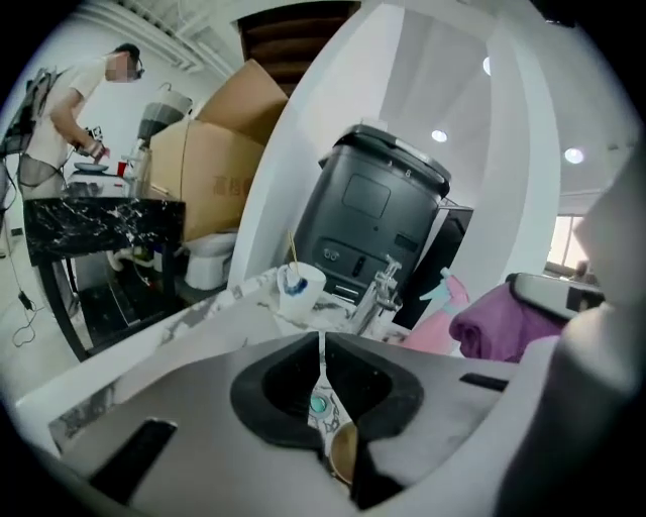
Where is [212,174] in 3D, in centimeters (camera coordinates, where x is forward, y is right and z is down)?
(49.0, -43.5, -33.8)

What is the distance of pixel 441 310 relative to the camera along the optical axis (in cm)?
23.5

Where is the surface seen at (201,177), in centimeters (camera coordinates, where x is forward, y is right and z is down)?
(45.3, -45.6, -31.0)

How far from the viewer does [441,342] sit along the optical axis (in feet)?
0.700

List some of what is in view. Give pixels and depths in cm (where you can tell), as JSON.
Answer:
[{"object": "white cup", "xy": [299, 288], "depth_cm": 24.7}, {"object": "purple cloth", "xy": [496, 321]}, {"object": "bowl", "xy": [342, 455]}, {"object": "tall black bin", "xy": [380, 217], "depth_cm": 53.2}, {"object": "metal tap", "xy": [380, 294], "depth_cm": 24.5}]

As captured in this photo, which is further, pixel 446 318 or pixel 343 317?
pixel 343 317

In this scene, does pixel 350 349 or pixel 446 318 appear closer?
pixel 350 349

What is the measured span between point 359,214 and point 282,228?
43.0cm

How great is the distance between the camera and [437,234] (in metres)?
0.758

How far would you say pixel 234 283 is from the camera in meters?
0.681

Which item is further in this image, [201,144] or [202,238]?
[202,238]

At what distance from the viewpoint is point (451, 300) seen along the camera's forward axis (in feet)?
0.741

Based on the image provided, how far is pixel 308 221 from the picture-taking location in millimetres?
589

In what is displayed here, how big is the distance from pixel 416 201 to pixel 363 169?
0.240 meters

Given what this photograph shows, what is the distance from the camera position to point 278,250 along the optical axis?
2.764ft

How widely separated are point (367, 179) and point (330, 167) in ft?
0.506

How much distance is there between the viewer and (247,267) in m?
0.652

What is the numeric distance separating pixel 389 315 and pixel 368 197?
0.421m
